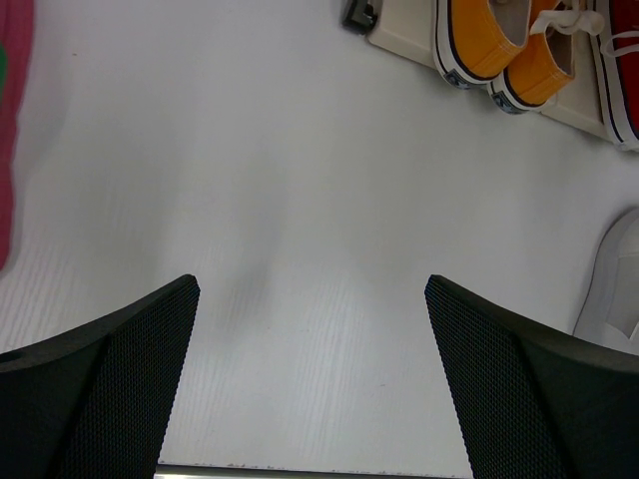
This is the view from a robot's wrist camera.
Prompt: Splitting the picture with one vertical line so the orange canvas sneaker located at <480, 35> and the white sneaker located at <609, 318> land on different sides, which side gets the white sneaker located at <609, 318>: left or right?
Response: Right

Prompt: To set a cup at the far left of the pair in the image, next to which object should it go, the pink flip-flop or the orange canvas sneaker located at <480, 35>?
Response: The pink flip-flop

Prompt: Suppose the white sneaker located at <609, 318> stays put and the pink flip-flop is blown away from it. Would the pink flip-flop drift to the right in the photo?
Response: No

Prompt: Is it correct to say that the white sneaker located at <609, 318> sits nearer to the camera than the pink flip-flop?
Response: No

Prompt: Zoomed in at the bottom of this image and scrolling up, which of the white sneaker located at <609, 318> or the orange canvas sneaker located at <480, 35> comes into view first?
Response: The white sneaker

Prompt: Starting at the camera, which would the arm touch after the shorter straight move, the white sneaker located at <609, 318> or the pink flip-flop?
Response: The pink flip-flop

